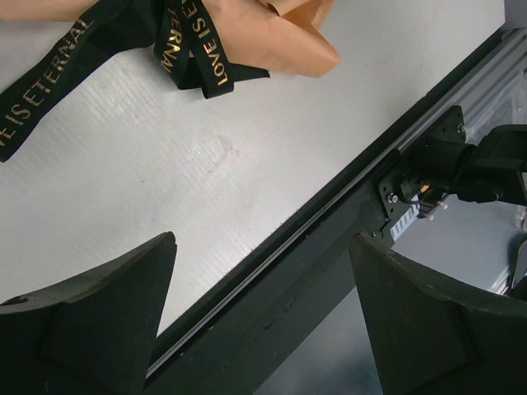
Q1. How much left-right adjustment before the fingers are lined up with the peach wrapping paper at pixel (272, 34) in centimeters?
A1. Right 0.7 centimetres

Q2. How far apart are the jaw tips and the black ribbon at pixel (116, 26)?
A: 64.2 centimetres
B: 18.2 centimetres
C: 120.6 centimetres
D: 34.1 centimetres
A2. B

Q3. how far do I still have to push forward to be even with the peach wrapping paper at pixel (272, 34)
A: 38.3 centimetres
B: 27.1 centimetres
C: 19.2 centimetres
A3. C

